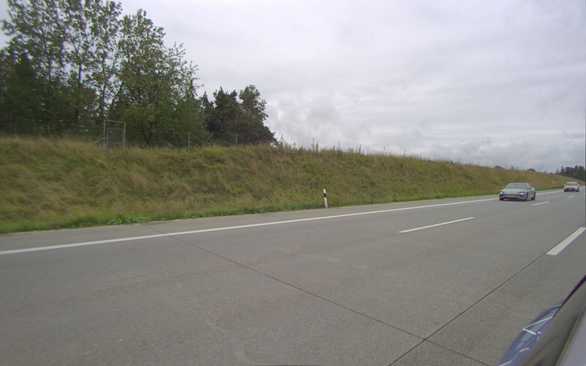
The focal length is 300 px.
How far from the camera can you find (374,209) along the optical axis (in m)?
15.7

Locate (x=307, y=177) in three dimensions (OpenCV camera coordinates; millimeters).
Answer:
(1472, -123, 24221)

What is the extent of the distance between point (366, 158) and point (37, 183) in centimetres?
2778

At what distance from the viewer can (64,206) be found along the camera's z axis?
13051mm

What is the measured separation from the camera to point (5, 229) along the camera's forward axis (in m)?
8.96

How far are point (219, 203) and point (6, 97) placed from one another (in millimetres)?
17949

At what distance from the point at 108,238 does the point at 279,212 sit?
7696 millimetres

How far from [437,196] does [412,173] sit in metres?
8.36

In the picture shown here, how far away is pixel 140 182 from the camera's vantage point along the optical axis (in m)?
16.1

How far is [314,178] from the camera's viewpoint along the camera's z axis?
24.4 meters

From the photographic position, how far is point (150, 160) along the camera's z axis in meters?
17.8

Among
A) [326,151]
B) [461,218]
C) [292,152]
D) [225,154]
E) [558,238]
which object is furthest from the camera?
[326,151]

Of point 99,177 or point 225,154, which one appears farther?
point 225,154

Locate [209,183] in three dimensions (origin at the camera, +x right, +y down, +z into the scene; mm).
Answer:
(-4899, 226, 18617)

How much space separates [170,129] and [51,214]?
20604 mm

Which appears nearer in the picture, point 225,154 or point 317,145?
point 225,154

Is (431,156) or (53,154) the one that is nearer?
(53,154)

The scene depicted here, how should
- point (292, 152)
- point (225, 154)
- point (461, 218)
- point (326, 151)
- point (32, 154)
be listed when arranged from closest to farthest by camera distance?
point (461, 218)
point (32, 154)
point (225, 154)
point (292, 152)
point (326, 151)

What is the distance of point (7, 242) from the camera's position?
726cm

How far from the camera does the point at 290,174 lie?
23.3 metres

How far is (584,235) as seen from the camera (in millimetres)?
8586

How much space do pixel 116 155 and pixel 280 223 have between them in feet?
38.8

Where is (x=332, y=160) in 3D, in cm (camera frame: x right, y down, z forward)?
(410, -170, 2865)
